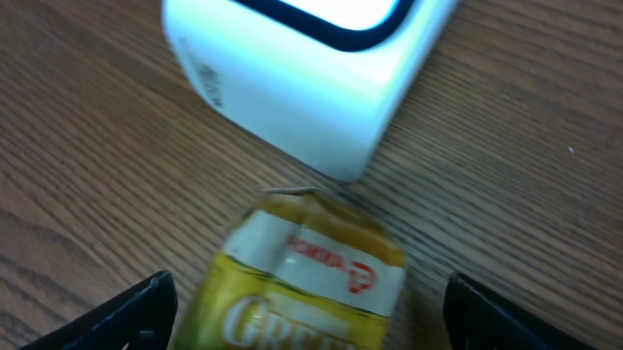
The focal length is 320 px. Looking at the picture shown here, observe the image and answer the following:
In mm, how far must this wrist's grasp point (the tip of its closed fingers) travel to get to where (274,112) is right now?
66

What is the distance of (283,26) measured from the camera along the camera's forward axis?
0.095 metres

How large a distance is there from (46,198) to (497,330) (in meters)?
0.199

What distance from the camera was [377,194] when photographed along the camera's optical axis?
0.142 metres

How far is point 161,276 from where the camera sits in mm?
88

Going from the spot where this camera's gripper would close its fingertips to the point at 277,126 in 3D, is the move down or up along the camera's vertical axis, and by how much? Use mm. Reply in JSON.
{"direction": "up", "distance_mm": 54}

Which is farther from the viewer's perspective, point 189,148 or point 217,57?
point 189,148

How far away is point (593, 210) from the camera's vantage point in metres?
0.130

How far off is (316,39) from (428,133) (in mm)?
79

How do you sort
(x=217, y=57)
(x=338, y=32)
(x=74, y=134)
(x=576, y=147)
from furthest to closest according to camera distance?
1. (x=74, y=134)
2. (x=576, y=147)
3. (x=217, y=57)
4. (x=338, y=32)

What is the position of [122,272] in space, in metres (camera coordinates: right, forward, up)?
(-0.087, 0.146, -0.046)

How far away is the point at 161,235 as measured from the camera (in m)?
0.148

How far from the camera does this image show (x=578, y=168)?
135mm

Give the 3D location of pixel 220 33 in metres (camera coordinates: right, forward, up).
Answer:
(-0.029, 0.105, 0.047)

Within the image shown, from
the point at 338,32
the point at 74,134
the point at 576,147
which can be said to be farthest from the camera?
the point at 74,134

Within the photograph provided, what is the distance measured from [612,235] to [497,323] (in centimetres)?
10.1

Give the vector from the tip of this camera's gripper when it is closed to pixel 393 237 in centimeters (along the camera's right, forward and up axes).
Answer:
(3.7, 4.2, 0.7)

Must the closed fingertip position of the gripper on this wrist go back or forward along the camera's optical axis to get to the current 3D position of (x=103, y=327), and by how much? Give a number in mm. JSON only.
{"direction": "back", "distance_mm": 31}

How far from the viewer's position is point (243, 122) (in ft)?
0.486

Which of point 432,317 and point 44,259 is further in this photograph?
point 44,259

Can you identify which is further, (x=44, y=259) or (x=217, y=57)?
(x=44, y=259)

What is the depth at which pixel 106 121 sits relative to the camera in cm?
16.8

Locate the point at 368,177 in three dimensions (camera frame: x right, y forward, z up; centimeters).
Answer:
(2.7, 14.4, -0.2)

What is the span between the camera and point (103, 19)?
0.612ft

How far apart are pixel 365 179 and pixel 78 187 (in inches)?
5.68

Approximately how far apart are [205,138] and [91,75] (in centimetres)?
8.3
